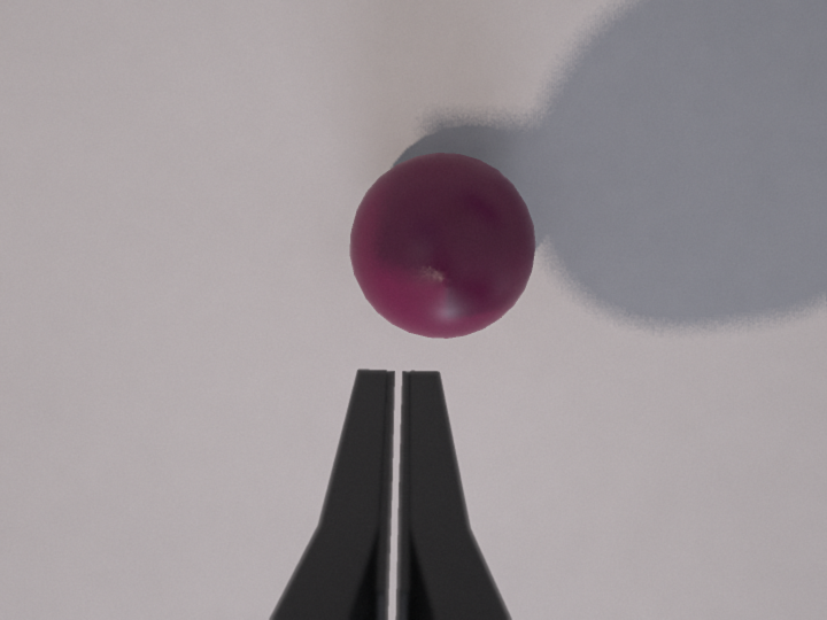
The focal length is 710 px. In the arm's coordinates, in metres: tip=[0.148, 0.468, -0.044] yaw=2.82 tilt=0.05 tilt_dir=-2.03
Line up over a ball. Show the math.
Ball: pixel (442, 245)
Going straight down, the gripper lands at: (399, 292)
Error right in the picture ≈ 0.008 m
Error up in the picture ≈ 0.010 m
Picture right, in the arm's axes = (cos(yaw), sin(yaw)) = (cos(2.82), sin(2.82)) = (-0.949, 0.316)
Picture up, in the arm's axes = (-sin(yaw), cos(yaw)) = (-0.316, -0.949)
Move = error right × picture right + error up × picture up = 0.008 × (-0.949, 0.316) + 0.010 × (-0.316, -0.949) = (-0.011, -0.007) m
New position = tip + move = (0.148, 0.468) + (-0.011, -0.007) = (0.137, 0.461) m
Length of the move = √((-0.011)² + (-0.007)²) = 0.013 m
Lined up already (within 0.02 m)? 0.013 < 0.02, so yes
